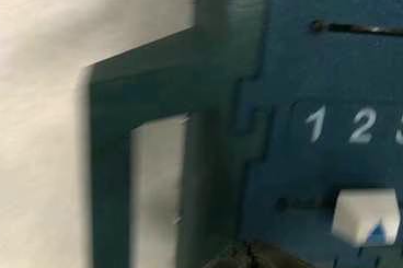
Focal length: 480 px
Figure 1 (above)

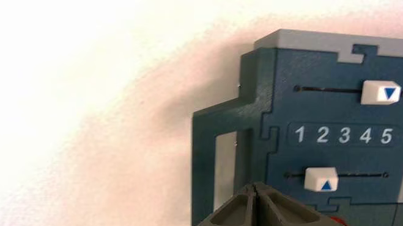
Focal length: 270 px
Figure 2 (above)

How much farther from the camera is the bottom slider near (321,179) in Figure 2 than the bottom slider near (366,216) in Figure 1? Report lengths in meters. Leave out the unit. 0.022
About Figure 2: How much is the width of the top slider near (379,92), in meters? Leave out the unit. 0.014
